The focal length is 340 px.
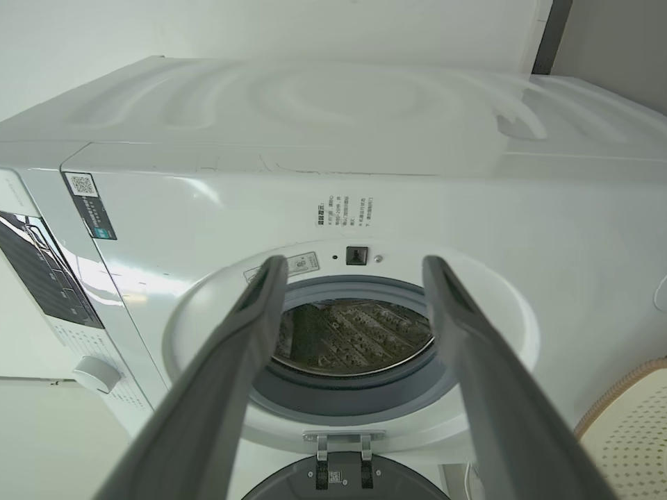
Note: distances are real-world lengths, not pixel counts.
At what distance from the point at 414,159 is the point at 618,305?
0.31 m

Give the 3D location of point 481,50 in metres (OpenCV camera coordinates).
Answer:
(0.334, -0.452, 0.747)

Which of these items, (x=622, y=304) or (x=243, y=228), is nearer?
(x=243, y=228)

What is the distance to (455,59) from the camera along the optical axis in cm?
75.8

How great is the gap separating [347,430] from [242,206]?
1.565 feet

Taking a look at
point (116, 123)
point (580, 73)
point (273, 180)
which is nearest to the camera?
point (273, 180)

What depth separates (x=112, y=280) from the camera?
349 mm

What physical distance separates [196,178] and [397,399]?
47.5 cm

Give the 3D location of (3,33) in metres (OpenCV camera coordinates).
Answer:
(-0.697, -0.457, 0.706)

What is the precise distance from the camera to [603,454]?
47.4 cm

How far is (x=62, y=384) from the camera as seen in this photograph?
1392 millimetres

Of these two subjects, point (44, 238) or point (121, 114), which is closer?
point (44, 238)

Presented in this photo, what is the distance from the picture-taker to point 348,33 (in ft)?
2.40

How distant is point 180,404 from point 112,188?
27.6 cm

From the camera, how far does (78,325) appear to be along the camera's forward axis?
0.41 metres

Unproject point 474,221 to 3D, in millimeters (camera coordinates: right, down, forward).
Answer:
(126, -26, 301)

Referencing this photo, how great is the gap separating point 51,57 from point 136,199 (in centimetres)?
73.8

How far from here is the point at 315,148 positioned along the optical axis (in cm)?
31.1

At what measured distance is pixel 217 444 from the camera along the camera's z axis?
6.4 centimetres

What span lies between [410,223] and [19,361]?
5.637 ft

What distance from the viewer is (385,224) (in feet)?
0.99

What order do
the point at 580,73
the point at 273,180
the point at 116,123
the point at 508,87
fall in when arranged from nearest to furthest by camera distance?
the point at 273,180
the point at 116,123
the point at 508,87
the point at 580,73

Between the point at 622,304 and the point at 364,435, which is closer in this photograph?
the point at 622,304
